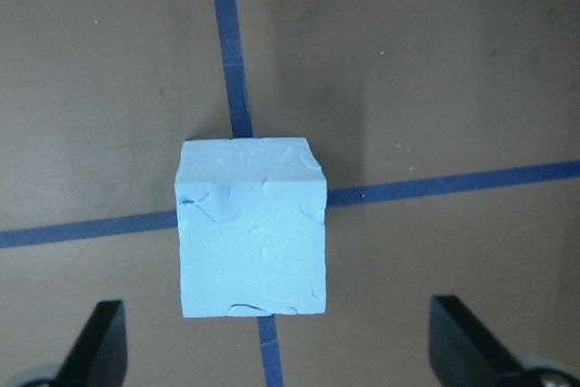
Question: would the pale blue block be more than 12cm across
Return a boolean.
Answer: False

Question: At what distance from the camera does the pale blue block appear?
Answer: 19.6cm

